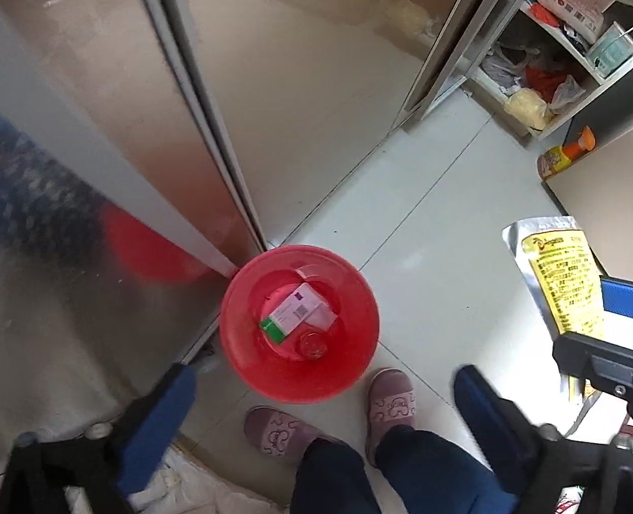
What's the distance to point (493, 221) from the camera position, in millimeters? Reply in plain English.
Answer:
Roughly 658 millimetres.
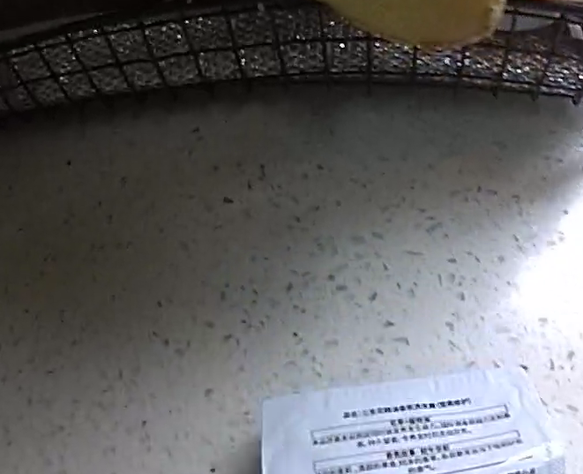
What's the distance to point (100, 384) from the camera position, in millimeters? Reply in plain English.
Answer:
Roughly 144 millimetres.
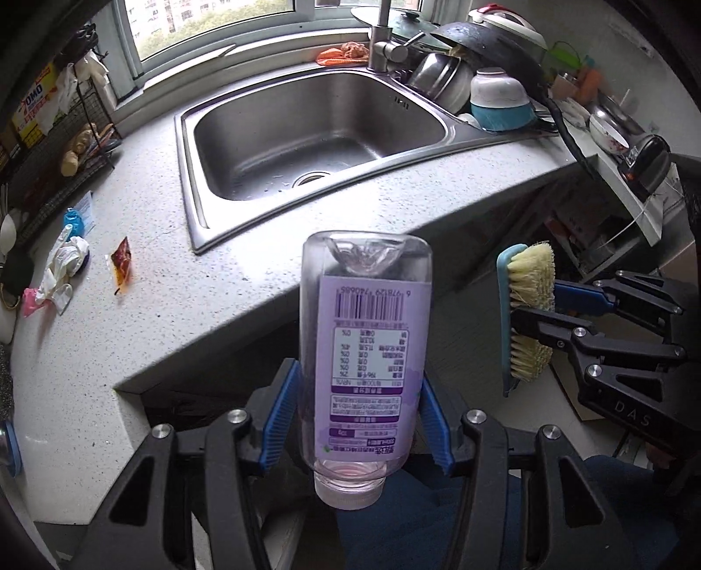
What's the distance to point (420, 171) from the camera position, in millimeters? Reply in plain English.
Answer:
Roughly 293 millimetres.
